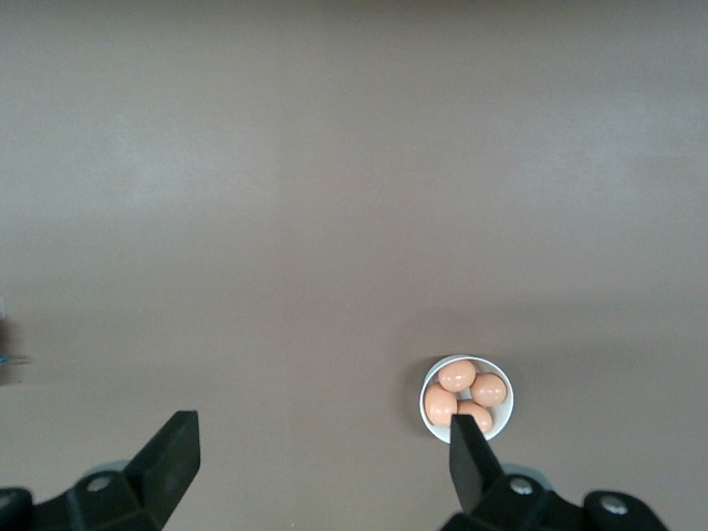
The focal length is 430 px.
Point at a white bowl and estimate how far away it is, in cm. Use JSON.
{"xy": [500, 412], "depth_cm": 54.1}
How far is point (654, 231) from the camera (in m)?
0.55
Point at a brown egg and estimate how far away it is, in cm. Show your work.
Location: (488, 389)
Edges: (470, 389), (506, 389)
Apparent size = 506 - 470 = 36 px
True size: about 4.3 cm
Distance = focal length * true size / apparent size = 430 * 4.3 / 36 = 51.4 cm
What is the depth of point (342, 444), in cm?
58.9
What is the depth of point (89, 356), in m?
0.58
